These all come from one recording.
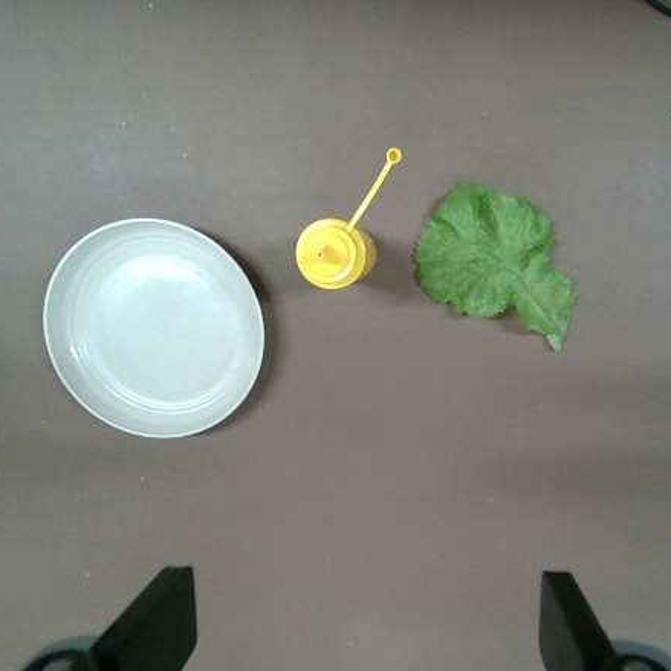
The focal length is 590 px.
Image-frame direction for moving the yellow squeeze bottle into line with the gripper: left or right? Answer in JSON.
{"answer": "right"}
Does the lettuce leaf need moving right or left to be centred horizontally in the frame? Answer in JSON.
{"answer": "left"}
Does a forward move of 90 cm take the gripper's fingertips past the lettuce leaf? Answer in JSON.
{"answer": true}
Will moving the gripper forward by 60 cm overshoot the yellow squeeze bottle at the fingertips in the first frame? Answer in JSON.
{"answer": true}
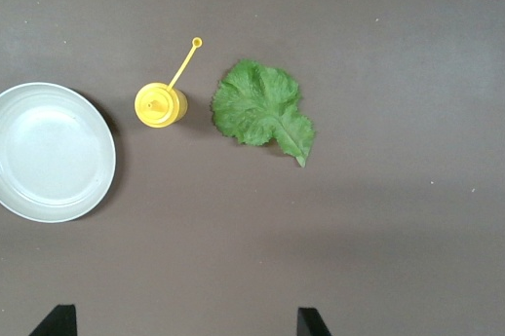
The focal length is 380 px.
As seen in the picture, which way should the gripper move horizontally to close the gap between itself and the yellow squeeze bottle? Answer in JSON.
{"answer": "left"}
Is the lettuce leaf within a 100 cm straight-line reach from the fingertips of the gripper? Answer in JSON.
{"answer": true}
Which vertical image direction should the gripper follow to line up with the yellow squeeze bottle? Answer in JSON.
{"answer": "up"}
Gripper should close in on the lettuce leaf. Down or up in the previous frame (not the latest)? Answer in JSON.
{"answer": "up"}
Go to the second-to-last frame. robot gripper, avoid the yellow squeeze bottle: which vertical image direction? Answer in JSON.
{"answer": "down"}
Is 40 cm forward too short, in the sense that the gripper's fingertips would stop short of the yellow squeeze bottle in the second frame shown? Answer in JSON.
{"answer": false}
